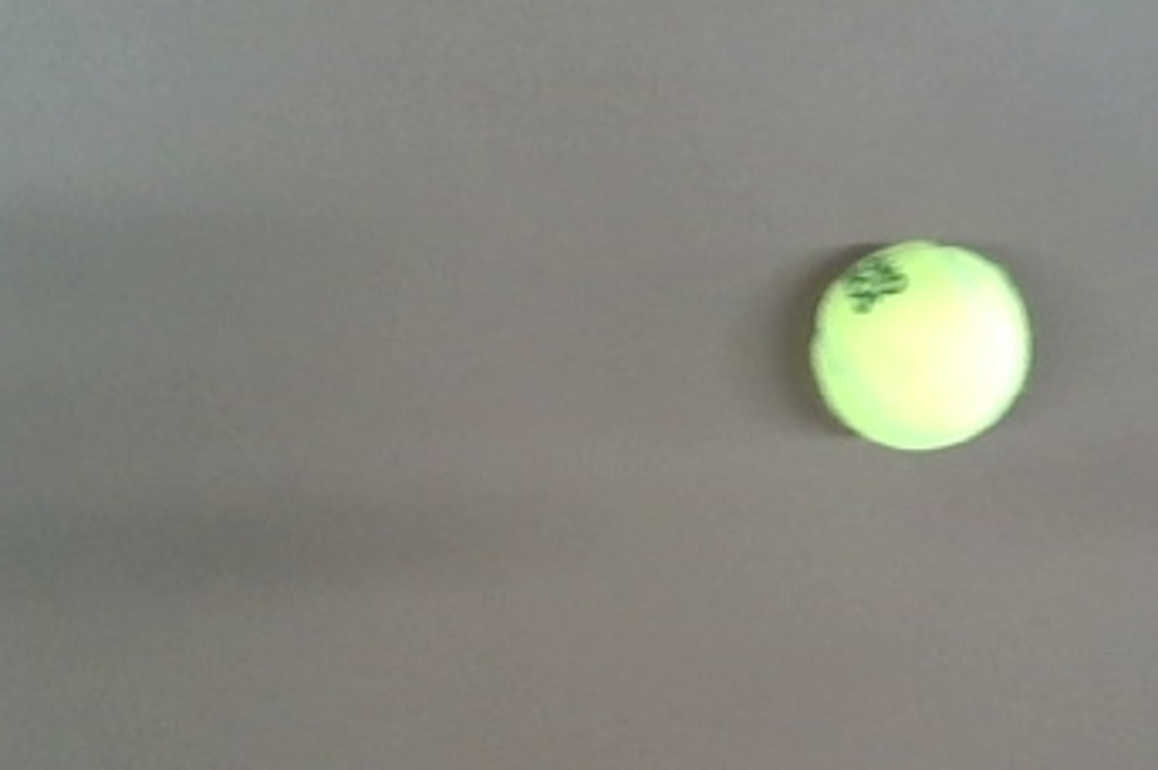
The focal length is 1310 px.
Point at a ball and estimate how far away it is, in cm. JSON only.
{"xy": [919, 332], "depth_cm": 41.1}
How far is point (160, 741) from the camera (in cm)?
48.4
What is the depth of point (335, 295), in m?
0.44
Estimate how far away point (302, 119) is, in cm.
42.1
